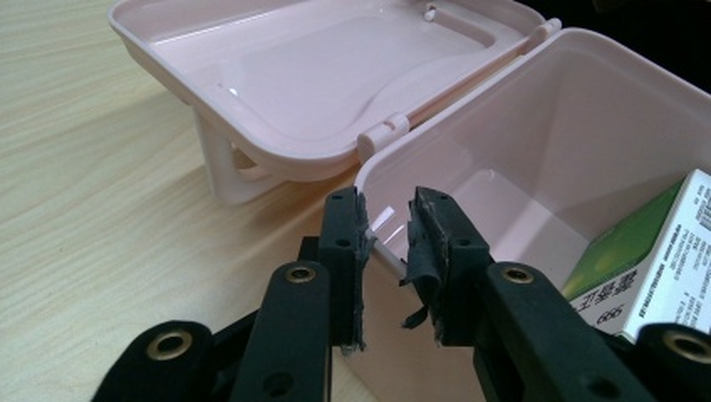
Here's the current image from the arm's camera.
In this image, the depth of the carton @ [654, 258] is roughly 16 centimetres.
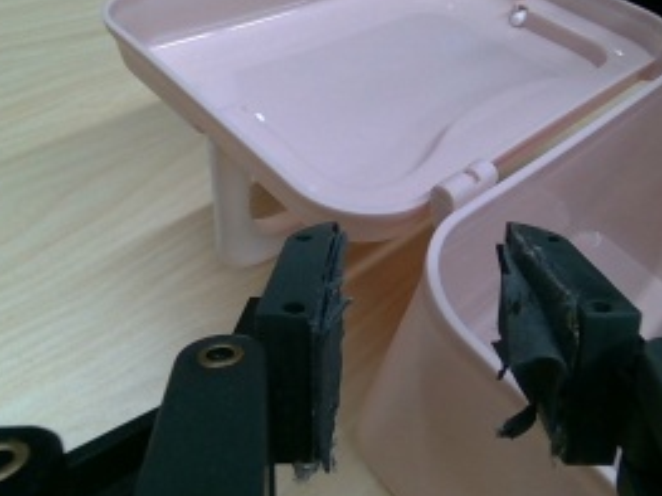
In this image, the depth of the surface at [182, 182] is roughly 30 centimetres.
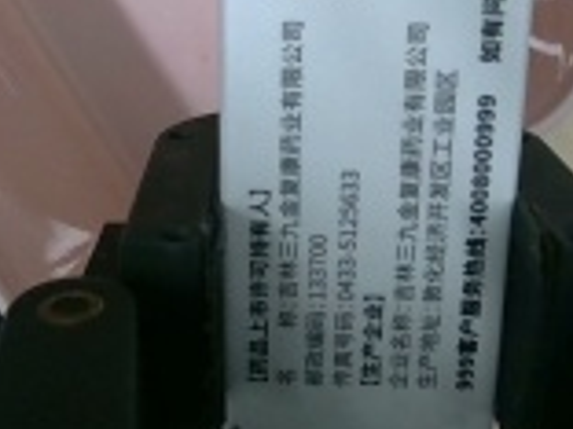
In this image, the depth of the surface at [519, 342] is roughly 8 centimetres.
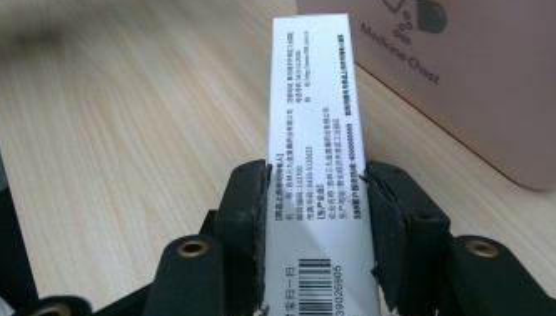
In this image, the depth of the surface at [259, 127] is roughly 23 centimetres.
